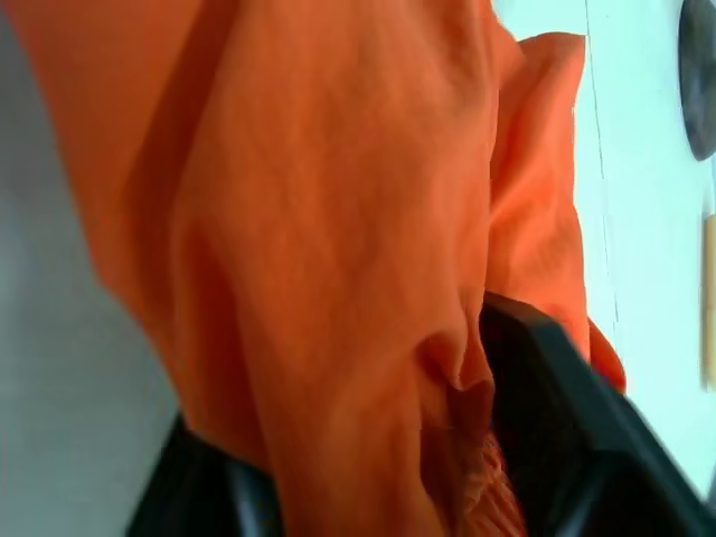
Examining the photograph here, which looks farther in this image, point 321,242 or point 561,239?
point 561,239

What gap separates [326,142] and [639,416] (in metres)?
0.059

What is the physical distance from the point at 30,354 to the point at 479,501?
3.13 inches

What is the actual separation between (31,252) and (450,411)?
2.84 inches

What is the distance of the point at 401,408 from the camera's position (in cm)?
6.1

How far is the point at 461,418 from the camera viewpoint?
72 mm

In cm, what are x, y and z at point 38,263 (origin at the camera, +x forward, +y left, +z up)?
(7.1, 5.1, 0.1)

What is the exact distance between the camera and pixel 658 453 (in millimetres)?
61

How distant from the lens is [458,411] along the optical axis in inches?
2.81

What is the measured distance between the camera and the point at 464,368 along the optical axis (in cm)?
6.9

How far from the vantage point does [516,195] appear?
0.107 meters

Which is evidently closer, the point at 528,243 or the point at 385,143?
the point at 385,143

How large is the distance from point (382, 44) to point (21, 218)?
62 millimetres

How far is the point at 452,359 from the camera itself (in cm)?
6.6

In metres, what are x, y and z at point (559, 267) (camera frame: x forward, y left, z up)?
(0.117, -0.055, 0.000)

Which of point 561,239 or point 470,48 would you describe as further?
point 561,239

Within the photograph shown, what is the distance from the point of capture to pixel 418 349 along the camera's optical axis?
0.063m

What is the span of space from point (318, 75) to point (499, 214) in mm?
61

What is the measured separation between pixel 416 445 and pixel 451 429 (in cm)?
1.1

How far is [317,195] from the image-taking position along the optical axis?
5.9 cm

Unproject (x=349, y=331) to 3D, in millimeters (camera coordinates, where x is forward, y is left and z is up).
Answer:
(58, 0, -8)
